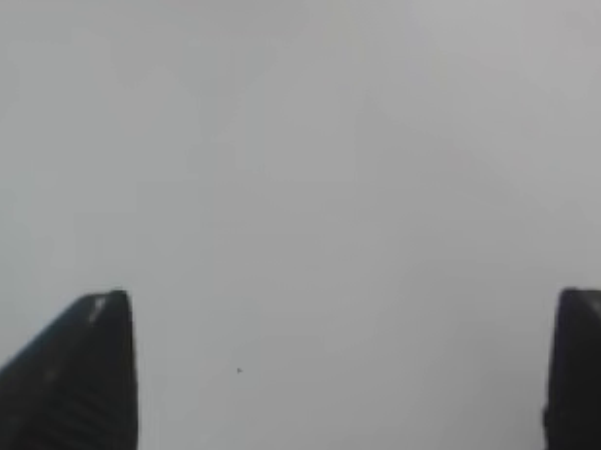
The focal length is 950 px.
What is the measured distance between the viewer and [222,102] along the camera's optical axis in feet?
1.395

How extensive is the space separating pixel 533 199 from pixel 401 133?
0.206ft

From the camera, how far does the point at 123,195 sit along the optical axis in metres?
0.404

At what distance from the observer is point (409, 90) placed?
42.7cm

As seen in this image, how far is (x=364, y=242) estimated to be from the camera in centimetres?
39.1

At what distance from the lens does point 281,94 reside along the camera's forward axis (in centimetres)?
42.7

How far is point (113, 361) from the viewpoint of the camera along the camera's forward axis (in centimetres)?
11.2

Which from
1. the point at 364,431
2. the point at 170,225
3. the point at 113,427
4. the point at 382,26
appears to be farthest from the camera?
the point at 382,26

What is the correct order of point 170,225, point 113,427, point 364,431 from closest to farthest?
1. point 113,427
2. point 364,431
3. point 170,225

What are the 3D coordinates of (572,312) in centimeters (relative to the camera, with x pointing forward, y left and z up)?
(11.0, -3.1, -1.0)

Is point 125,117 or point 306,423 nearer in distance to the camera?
point 306,423

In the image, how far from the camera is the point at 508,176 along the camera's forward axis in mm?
405

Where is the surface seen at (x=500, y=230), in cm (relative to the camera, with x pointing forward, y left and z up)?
(39.3, -8.2, -0.2)

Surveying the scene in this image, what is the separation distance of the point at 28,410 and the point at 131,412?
0.101ft

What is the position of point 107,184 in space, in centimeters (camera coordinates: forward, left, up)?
(40.6, 8.1, 1.7)

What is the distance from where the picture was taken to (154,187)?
40.5 centimetres

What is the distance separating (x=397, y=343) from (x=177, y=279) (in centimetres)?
9.0

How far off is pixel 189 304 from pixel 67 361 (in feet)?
0.924

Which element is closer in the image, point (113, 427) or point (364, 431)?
point (113, 427)

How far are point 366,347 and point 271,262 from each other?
5.1cm

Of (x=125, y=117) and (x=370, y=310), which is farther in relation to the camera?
(x=125, y=117)

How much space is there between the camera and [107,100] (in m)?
0.427
